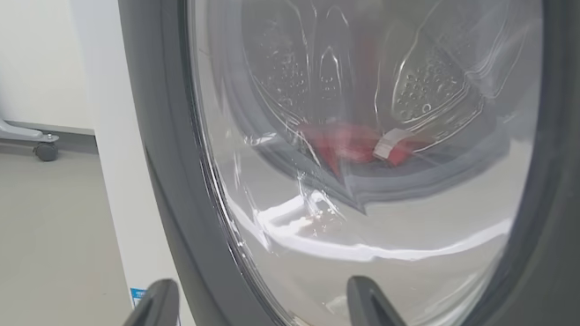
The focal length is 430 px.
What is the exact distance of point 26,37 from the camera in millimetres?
978

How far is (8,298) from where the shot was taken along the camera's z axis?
52.9cm

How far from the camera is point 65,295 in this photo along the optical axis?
1.832 ft

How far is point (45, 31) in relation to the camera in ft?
3.176

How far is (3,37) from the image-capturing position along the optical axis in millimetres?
983

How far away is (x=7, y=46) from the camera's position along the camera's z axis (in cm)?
99.1
